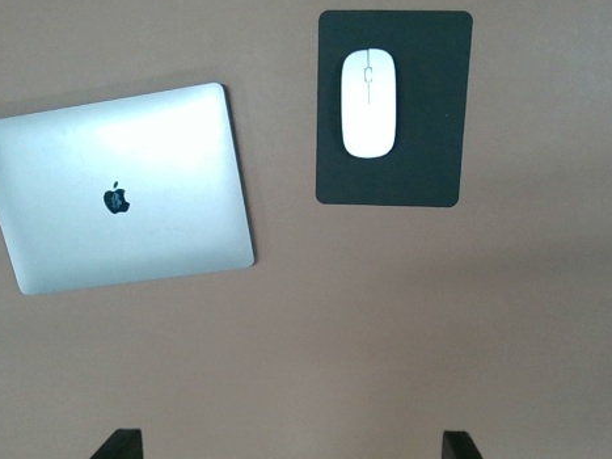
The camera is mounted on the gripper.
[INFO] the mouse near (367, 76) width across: 58 mm
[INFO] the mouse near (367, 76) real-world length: 113 mm
